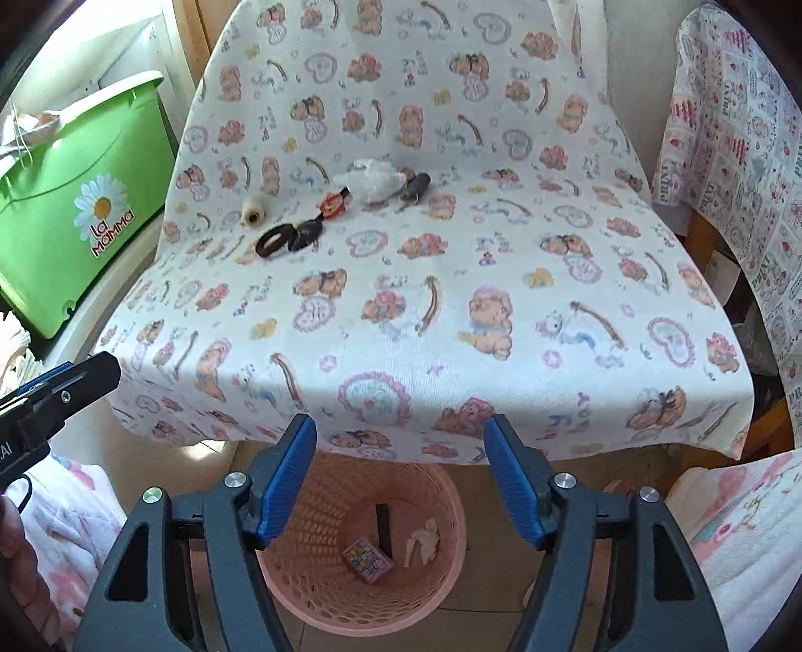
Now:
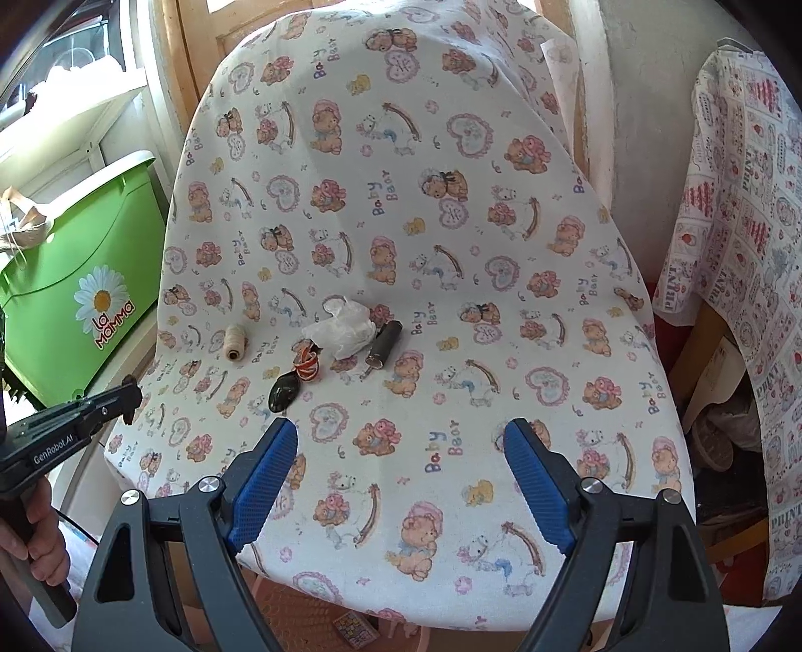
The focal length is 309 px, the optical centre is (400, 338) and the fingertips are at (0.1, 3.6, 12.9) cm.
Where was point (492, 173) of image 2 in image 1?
[510, 57]
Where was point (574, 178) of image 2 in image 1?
[577, 66]
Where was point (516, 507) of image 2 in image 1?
[577, 292]
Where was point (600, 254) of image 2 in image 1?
[602, 131]
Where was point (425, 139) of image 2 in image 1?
[455, 28]
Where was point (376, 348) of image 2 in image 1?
[411, 188]
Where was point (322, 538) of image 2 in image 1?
[375, 335]
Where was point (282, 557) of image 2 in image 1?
[323, 367]
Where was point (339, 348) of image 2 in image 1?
[371, 190]
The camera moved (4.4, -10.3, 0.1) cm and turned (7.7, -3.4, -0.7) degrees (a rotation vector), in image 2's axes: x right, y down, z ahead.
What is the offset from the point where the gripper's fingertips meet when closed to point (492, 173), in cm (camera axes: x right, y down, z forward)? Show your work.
Same point in image 1: (510, 57)
Lens distortion: too large to triangulate
Depth by eye ~ 20.3 cm
Right of the camera ~ 7.0 cm
Down from the camera ~ -12.5 cm
From the fingertips = (right, down, depth) - fingertips = (7.0, -12.5, 20.3) - (0.1, 3.6, 12.9) = (6.9, -16.1, 7.4) cm
Is that point where the fingertips would close? no
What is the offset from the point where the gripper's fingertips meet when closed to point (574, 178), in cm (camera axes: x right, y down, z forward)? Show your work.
Same point in image 1: (577, 66)
Lens distortion: too large to triangulate
Depth by eye ~ 18.0 cm
Right of the camera ~ 12.9 cm
Down from the camera ~ -11.9 cm
From the fingertips = (right, down, depth) - fingertips = (12.9, -11.9, 18.0) - (0.1, 3.6, 12.9) = (12.8, -15.5, 5.1) cm
Is that point where the fingertips would close? no
